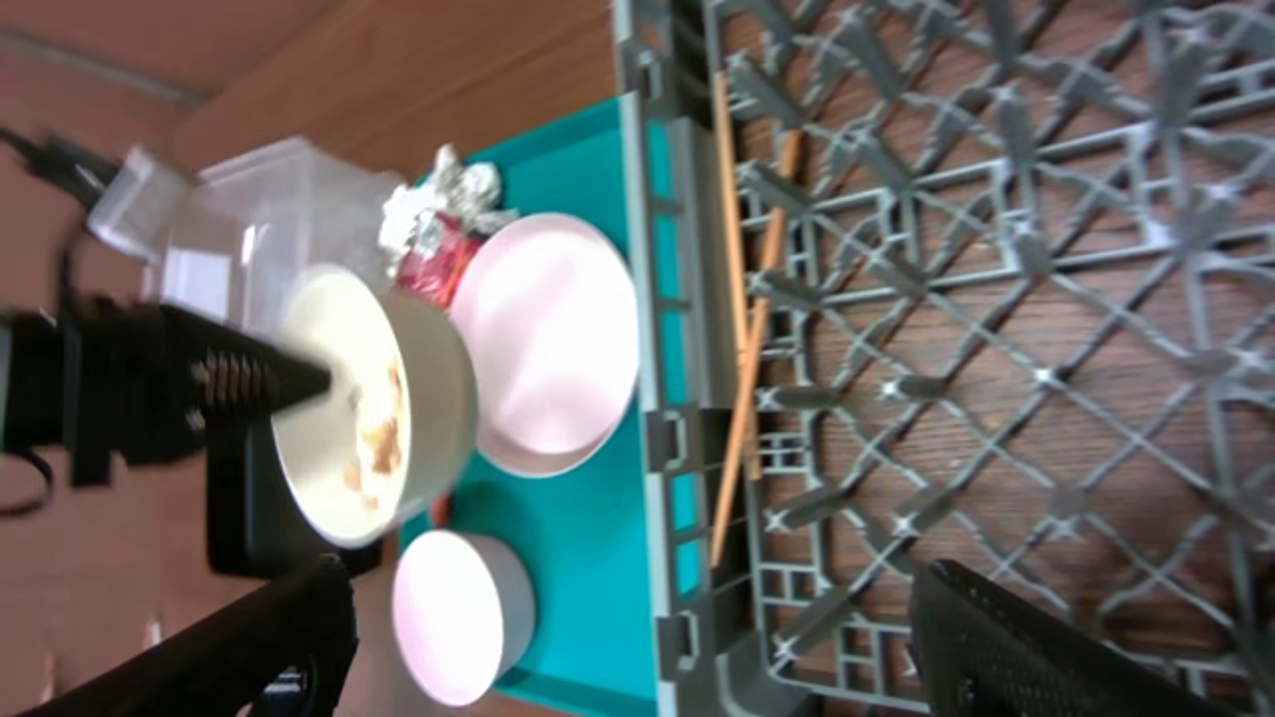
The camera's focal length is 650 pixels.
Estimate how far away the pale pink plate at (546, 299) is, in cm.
47.3
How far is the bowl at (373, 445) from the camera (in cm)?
29.0
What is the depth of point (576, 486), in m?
0.459
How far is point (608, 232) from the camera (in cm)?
45.4
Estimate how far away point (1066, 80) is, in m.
0.288
